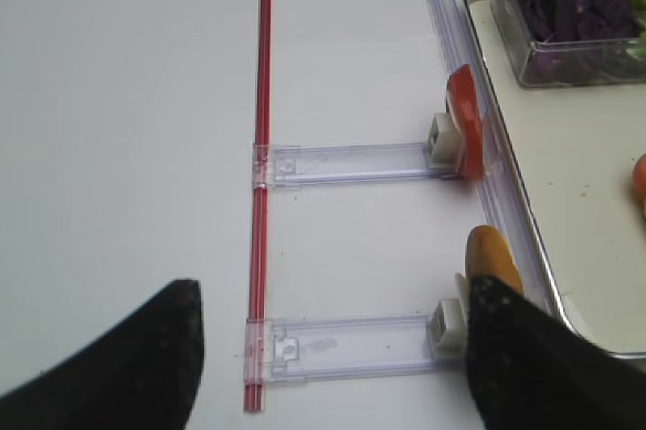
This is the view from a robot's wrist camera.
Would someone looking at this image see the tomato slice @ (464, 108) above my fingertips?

Yes

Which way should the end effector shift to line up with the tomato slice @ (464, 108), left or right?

Right

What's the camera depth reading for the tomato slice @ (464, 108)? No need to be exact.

Around 37 cm

